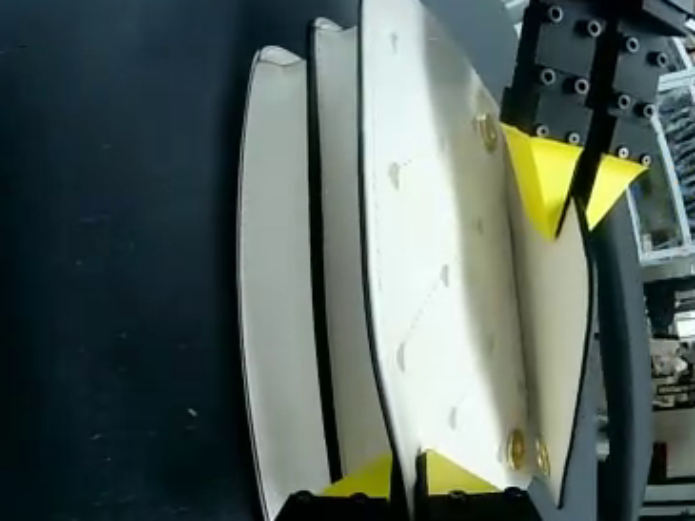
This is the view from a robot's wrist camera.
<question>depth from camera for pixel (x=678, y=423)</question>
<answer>3163 mm.</answer>
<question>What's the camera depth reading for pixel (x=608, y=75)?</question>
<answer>105 mm.</answer>
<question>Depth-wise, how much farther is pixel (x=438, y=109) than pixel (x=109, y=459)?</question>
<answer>39 mm.</answer>
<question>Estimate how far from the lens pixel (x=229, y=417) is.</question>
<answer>118 mm.</answer>
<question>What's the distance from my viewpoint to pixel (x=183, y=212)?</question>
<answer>123 mm.</answer>
